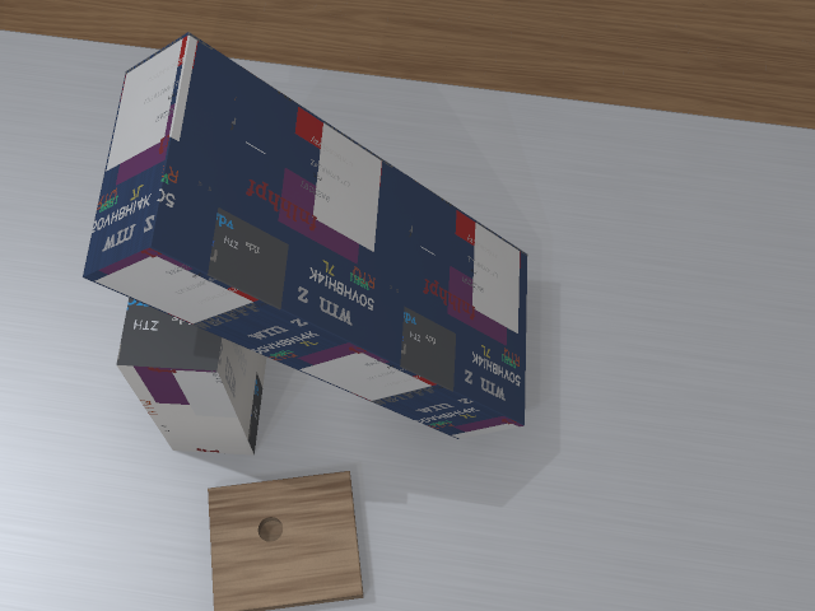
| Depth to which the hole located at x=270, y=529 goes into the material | 0.8 cm |
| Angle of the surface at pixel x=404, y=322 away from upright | 41° |
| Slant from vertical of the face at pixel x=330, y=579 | 90° |
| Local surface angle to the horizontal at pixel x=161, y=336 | 0° |
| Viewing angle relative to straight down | 25° |
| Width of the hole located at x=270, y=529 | 1.2 cm |
